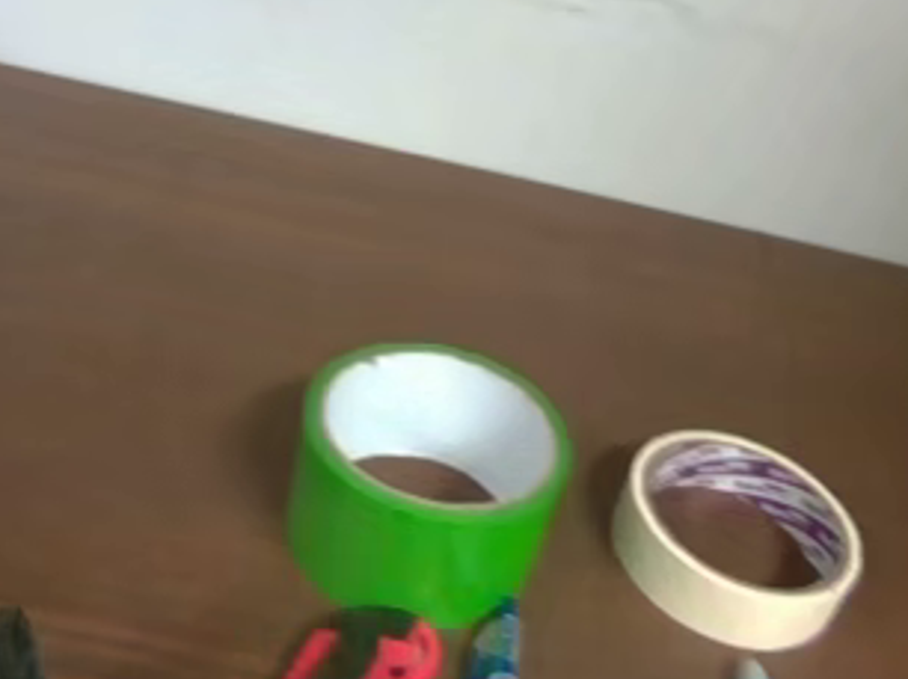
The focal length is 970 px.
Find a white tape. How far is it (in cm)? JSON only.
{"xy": [761, 618], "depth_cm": 32.9}
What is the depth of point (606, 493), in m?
0.39
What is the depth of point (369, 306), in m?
0.46
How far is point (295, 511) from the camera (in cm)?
31.4
